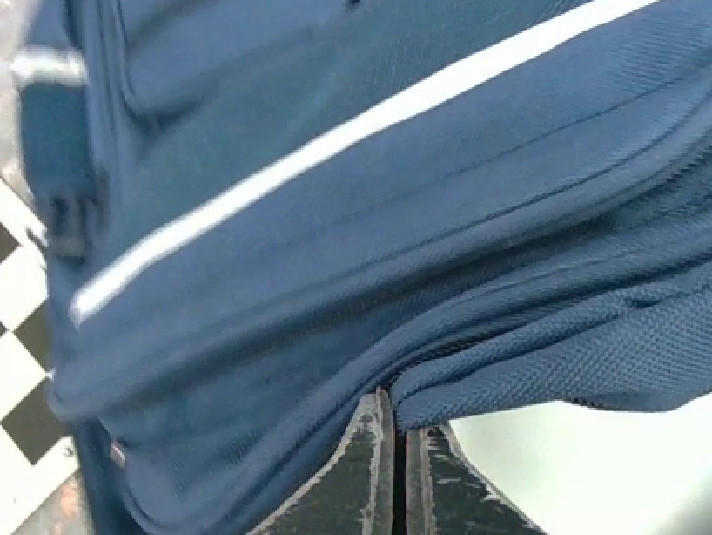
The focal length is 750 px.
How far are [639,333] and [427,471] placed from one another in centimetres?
4.8

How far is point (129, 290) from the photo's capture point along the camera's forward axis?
190 mm

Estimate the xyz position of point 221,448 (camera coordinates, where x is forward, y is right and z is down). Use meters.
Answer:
(0.180, -0.032, 0.043)

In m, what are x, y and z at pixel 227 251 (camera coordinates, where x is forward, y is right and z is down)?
(0.176, -0.029, -0.003)

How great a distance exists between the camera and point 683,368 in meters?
0.122

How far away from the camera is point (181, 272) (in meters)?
0.182

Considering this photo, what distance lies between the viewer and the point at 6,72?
0.517 m

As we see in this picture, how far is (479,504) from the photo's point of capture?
0.089 meters

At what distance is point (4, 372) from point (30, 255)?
2.76 inches

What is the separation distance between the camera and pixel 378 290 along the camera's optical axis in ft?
0.500

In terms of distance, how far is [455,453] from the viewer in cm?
10.8

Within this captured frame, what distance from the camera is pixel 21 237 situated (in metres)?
0.465

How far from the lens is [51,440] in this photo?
0.415 m

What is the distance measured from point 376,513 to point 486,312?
0.200 feet

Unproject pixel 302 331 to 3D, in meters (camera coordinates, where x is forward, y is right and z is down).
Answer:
(0.164, -0.011, 0.014)

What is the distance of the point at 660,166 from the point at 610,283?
0.072ft
